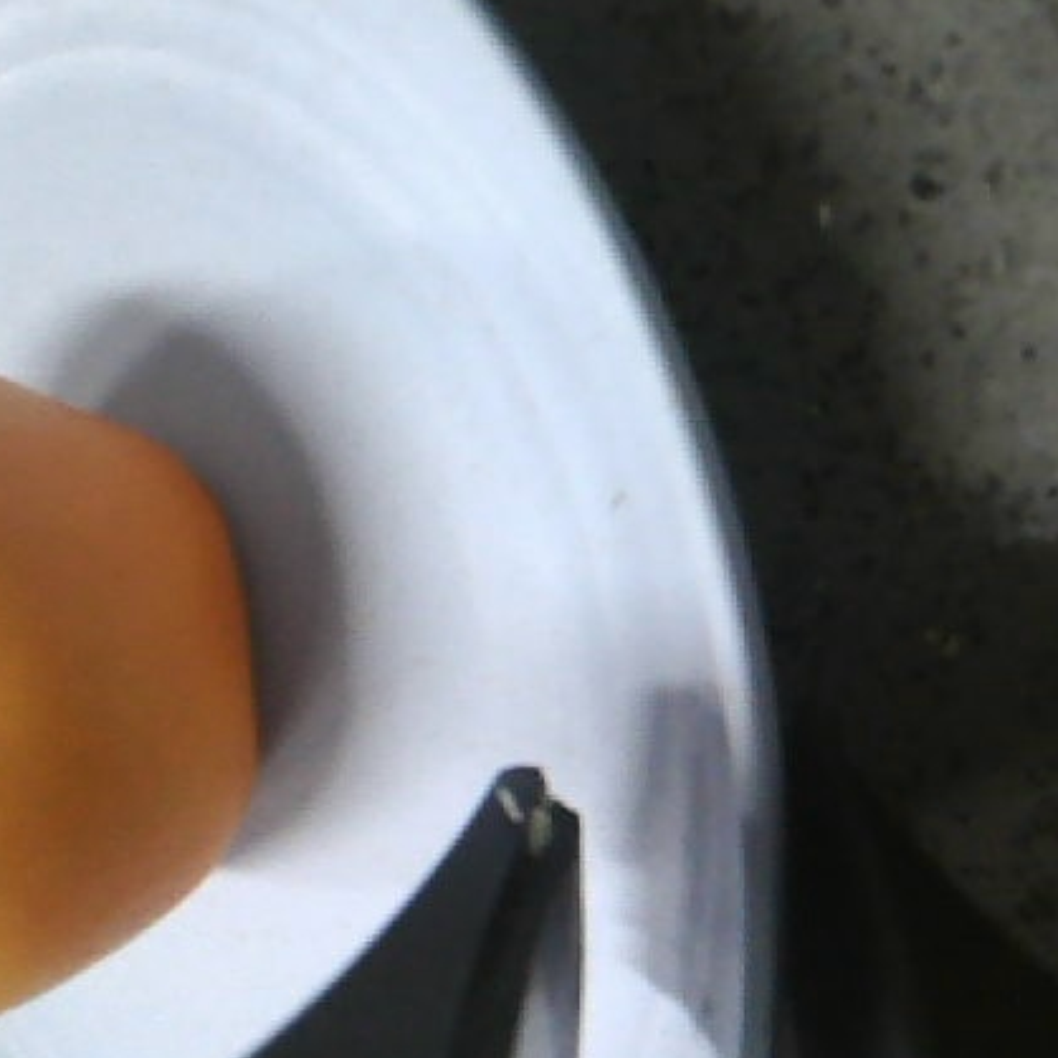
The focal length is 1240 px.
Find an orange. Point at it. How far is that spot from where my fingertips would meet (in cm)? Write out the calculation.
Where the fingertips would meet: at (679, 856), depth ≈ 11.7 cm
Orange: at (51, 709), depth ≈ 12.2 cm
Forward = object depth − fingertip depth = 12.2 − 11.7 = 0.5 cm
Right of the fingertips ≈ -6.1 cm
Down from the fingertips ≈ -1.3 cm
Distance = √(forward² + right² + down²) = √(0.5² + (-6.1)² + (-1.3)²) = 6.3 cm
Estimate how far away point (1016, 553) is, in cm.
11.5
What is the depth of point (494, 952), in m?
0.082
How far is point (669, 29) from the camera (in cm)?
12.5
